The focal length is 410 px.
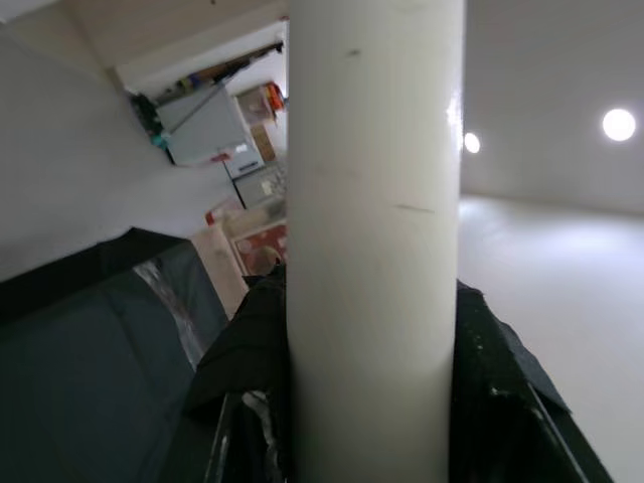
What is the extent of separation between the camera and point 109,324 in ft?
1.22

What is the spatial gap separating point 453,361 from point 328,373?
0.84 inches

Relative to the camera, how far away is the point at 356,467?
62 mm

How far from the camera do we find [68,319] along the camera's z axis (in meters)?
0.33

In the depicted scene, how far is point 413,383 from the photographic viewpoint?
62mm

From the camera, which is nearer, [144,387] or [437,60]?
[437,60]

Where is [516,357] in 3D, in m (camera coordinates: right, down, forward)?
(0.029, 0.018, 0.062)

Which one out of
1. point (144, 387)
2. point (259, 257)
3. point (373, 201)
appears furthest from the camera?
point (259, 257)

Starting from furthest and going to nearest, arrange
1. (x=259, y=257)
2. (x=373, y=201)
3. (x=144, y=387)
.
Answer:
(x=259, y=257) > (x=144, y=387) > (x=373, y=201)

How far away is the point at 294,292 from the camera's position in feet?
0.22

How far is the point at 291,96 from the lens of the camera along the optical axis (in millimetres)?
68

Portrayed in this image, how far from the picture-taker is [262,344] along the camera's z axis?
63 millimetres

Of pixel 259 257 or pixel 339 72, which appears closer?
pixel 339 72

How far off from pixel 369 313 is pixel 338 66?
3.7 cm

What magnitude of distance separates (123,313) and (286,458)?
15.62 inches

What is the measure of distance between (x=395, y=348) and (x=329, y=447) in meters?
0.02

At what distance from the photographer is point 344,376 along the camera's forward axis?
6.1cm

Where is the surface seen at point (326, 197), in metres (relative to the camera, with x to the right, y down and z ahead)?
(0.000, -0.006, 0.061)

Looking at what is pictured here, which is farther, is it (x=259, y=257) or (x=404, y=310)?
(x=259, y=257)

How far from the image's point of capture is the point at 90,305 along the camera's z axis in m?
0.36

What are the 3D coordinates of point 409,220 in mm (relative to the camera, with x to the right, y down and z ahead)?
(12, -3, 60)

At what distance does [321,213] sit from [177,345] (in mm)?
488
